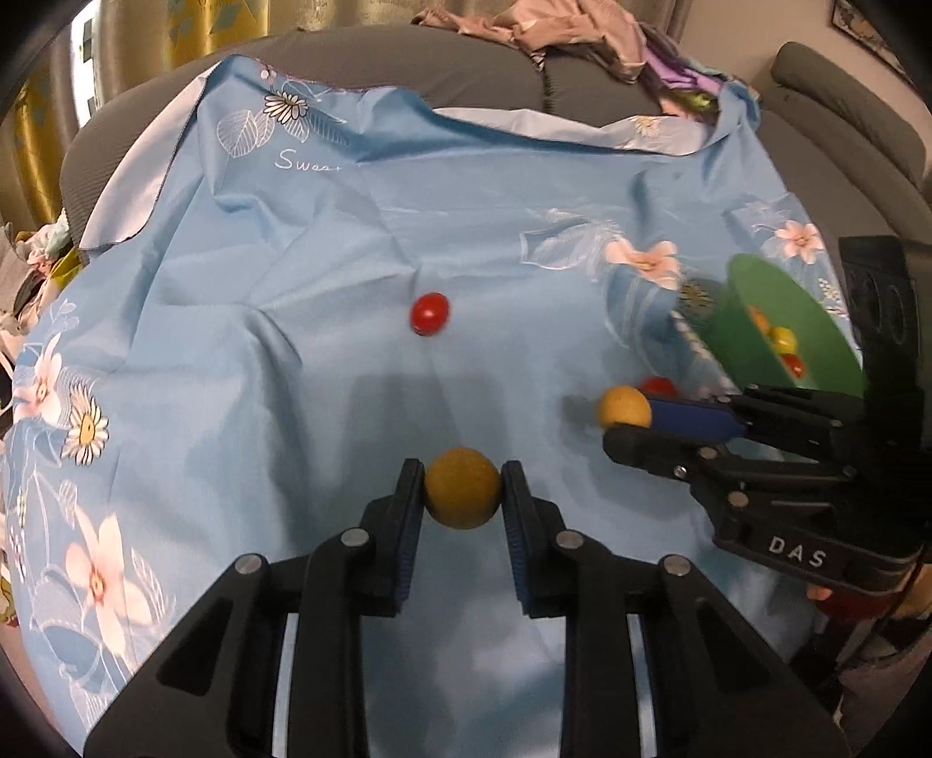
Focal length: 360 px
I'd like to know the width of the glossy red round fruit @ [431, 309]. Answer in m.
0.023
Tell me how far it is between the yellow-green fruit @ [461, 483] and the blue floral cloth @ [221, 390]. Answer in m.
0.146
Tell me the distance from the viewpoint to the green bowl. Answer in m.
0.259
